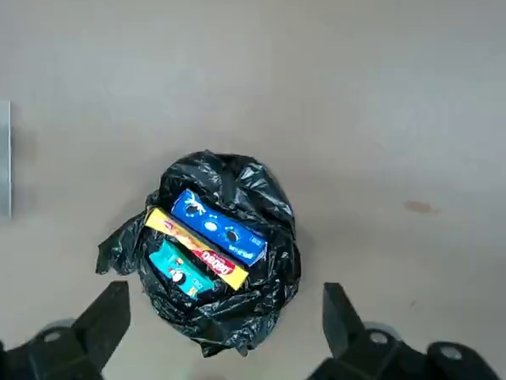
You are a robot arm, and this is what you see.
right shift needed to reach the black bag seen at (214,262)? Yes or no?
no
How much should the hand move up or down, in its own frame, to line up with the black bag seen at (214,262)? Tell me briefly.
It's 14.0 centimetres down in the gripper's frame.
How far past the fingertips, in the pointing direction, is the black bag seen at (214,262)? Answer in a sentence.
The black bag seen at (214,262) lies ahead of the gripper tips, along the gripper axis, by 39.5 centimetres.
